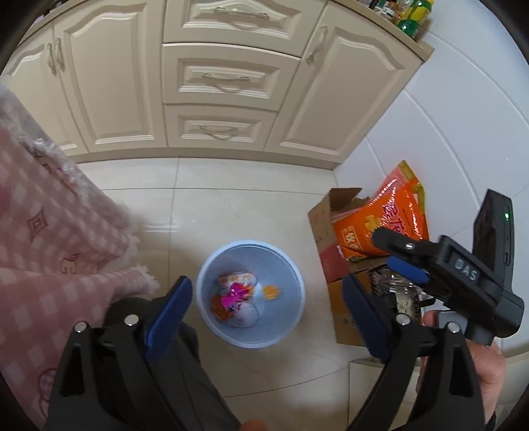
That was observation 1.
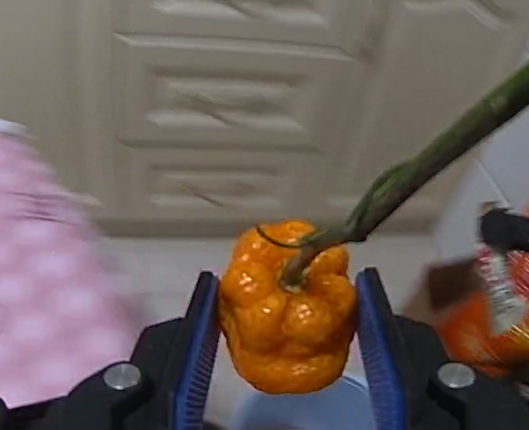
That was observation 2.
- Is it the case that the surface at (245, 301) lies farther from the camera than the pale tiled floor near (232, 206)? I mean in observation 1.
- Nope.
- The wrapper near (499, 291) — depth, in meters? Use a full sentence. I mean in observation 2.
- From where the picture was taken, the wrapper near (499, 291) is about 0.232 meters away.
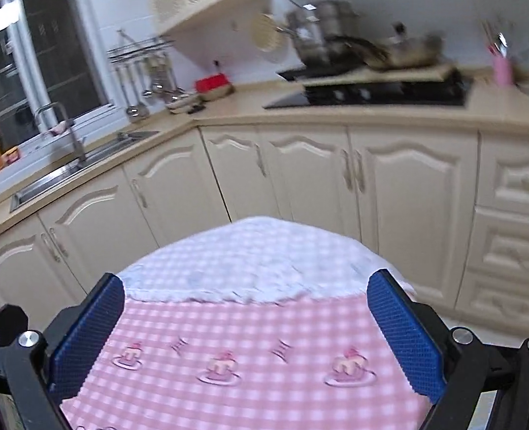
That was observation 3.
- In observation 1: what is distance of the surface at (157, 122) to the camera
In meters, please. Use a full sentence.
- The photo places the surface at (157, 122) at a depth of 0.606 meters.
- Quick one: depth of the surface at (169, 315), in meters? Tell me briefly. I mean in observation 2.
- The depth at the surface at (169, 315) is 1.015 meters.
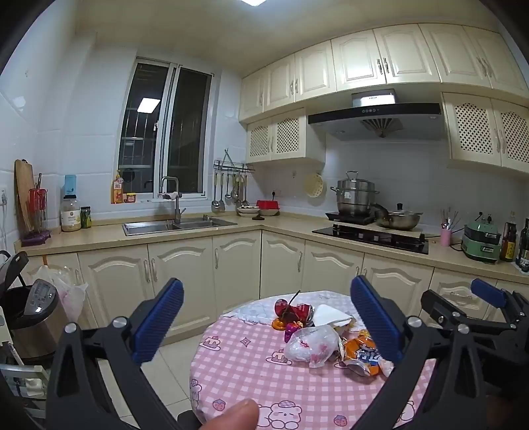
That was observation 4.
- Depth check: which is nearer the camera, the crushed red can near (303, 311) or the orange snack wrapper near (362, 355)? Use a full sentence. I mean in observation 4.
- The nearer to the camera, of the crushed red can near (303, 311) and the orange snack wrapper near (362, 355), is the orange snack wrapper.
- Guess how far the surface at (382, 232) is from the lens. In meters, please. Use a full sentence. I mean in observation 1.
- The estimated depth of the surface at (382, 232) from the camera is 0.149 meters.
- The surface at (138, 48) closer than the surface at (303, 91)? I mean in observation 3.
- Nope.
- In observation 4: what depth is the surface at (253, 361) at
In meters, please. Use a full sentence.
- The estimated depth of the surface at (253, 361) from the camera is 0.353 meters.
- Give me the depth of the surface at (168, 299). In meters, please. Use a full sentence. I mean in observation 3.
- The surface at (168, 299) appears at a camera distance of 0.472 meters.
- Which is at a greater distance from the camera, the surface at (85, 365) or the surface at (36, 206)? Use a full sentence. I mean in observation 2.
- Between the surface at (85, 365) and the surface at (36, 206), the greater distance from the camera belongs to the surface at (36, 206).
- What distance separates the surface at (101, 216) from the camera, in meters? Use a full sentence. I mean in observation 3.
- The surface at (101, 216) has a depth from the camera of 1.174 meters.
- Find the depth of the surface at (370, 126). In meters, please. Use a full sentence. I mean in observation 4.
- Seen from the camera, the surface at (370, 126) lies at a depth of 1.160 meters.
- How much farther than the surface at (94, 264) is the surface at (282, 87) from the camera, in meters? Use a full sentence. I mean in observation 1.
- Seen from the camera, the surface at (282, 87) lies further off than the surface at (94, 264) by about 0.374 meters.
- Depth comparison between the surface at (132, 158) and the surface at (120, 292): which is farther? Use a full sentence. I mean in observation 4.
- Seen from the camera, of the surface at (132, 158) and the surface at (120, 292) the further one is the surface at (132, 158).
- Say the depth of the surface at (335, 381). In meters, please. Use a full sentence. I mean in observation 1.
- The camera sees the surface at (335, 381) at a depth of 0.609 meters.
